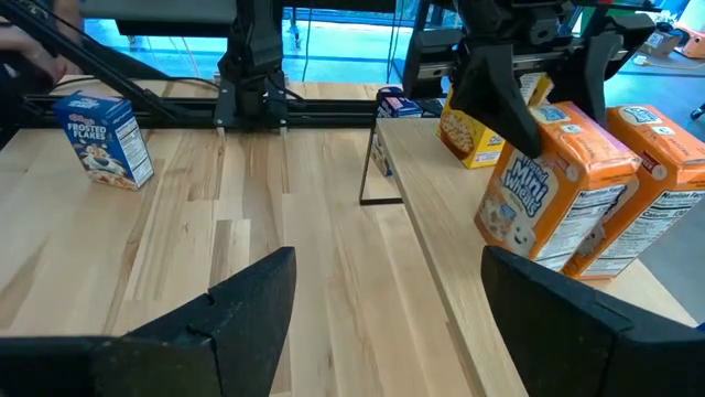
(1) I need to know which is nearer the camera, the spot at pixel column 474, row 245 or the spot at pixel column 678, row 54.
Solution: the spot at pixel column 474, row 245
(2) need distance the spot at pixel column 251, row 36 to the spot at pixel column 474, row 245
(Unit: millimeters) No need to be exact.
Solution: 437 mm
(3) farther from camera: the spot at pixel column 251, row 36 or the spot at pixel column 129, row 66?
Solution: the spot at pixel column 129, row 66
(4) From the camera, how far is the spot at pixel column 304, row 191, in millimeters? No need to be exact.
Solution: 547 mm
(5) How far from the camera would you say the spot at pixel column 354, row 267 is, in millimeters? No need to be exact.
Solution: 457 mm
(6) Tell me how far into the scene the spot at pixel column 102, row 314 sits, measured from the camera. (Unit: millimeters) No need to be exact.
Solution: 373 mm
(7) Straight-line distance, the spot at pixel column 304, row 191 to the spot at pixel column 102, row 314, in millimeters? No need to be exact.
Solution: 289 mm
